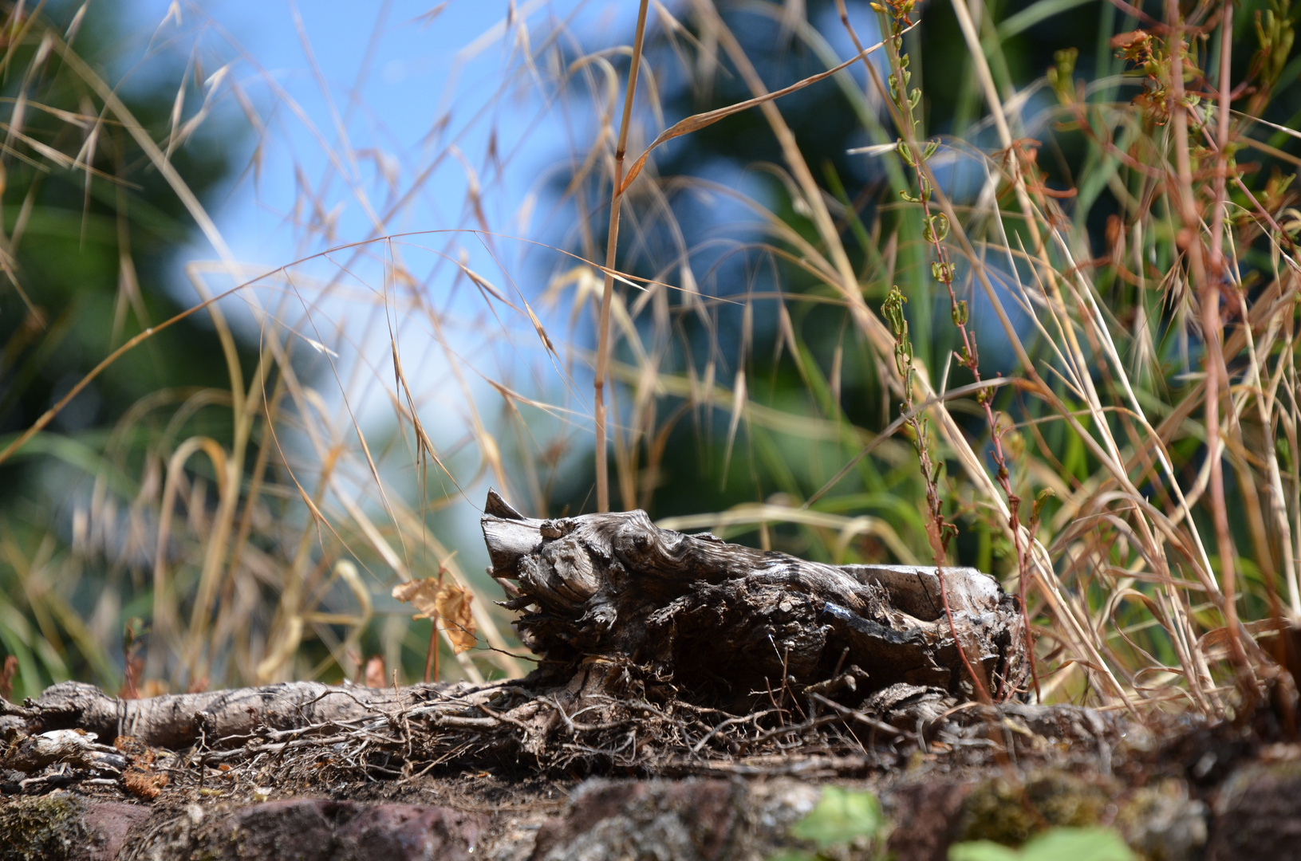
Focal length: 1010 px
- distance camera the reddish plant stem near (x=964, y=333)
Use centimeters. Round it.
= 36
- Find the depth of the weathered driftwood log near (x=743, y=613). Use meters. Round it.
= 0.38
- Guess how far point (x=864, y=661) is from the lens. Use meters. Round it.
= 0.38
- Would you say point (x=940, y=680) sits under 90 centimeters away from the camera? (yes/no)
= yes
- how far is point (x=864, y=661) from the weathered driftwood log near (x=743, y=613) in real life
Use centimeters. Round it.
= 5
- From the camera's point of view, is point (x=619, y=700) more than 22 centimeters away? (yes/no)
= yes
